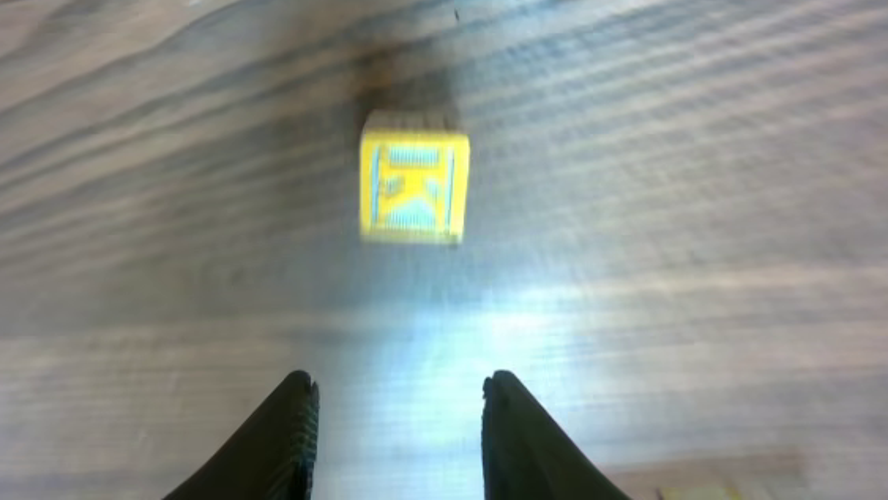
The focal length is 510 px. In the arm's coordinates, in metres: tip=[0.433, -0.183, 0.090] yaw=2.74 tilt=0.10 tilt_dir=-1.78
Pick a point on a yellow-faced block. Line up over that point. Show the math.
Yellow-faced block: pixel (414, 161)
Spot straight below the gripper: (395, 222)
Offset right in the image ≈ 0.005 m
Offset up in the image ≈ 0.031 m
Image right, in the arm's axes = (cos(yaw), sin(yaw)) = (cos(2.74), sin(2.74)) = (-0.920, 0.391)
Image up, in the arm's axes = (-sin(yaw), cos(yaw)) = (-0.391, -0.920)
Move = offset right × image right + offset up × image up = 0.005 × (-0.920, 0.391) + 0.031 × (-0.391, -0.920) = (-0.017, -0.027) m
Target = tip + move = (0.433, -0.183) + (-0.017, -0.027) = (0.416, -0.210) m
Length of the move = √((-0.017)² + (-0.027)²) = 0.032 m
Lined up before moving (within 0.02 m)? 0.032 ≥ 0.02, so no
